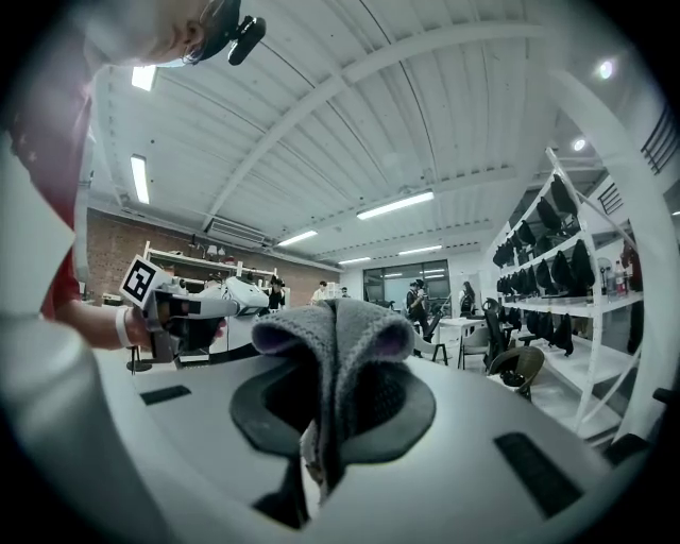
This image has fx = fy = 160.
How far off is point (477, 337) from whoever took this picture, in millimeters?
1546
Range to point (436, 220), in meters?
3.264
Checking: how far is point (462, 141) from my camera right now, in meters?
1.311
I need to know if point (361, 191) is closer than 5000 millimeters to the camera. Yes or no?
yes
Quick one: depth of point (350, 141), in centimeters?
156.0
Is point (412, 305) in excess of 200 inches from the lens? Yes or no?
no
